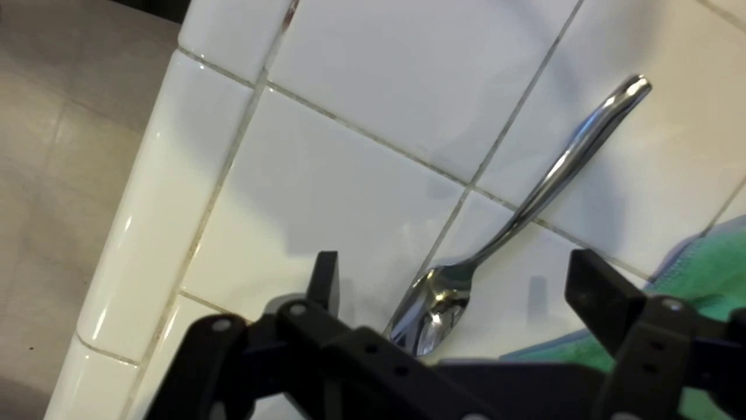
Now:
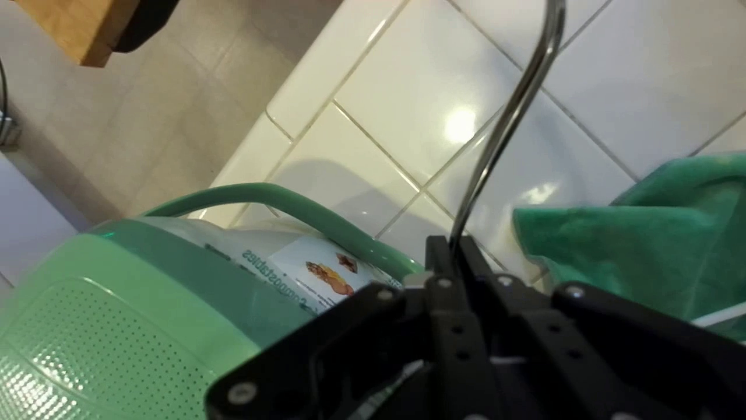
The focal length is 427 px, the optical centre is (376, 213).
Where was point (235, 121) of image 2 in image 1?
[94, 217]
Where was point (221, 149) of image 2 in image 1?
[88, 254]
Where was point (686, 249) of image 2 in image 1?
hidden
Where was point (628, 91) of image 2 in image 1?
[609, 171]
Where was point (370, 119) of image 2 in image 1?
[251, 303]
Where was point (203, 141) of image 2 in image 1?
[61, 252]
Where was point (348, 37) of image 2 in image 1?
[169, 196]
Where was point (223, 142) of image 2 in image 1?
[87, 245]
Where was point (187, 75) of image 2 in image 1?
[11, 183]
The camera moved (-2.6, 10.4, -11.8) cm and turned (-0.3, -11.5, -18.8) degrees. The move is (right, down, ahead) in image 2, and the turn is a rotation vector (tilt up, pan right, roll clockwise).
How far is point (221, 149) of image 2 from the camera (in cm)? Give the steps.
Match in image 1: (88, 254)
Lens distortion: small
Corrected for the turn = (88, 254) rotated by (0.3, 11.5, 18.8) degrees = (200, 176)
Shift in y = 176 − 149 = 27 px
Pixels from centre = 176 − 213 = -37 px
Depth = (focal length × move down − pixels from centre × move ahead) ÷ shift = (427 × 10.4 − (-37) × (-11.8)) ÷ 27 = (4440.8 − 436.6) ÷ 27 = 4004.2 ÷ 27 = 148.3 cm
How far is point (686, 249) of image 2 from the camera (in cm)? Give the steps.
Match in image 1: hidden, so can't triangulate
Estimated depth ≈ 29.2 cm
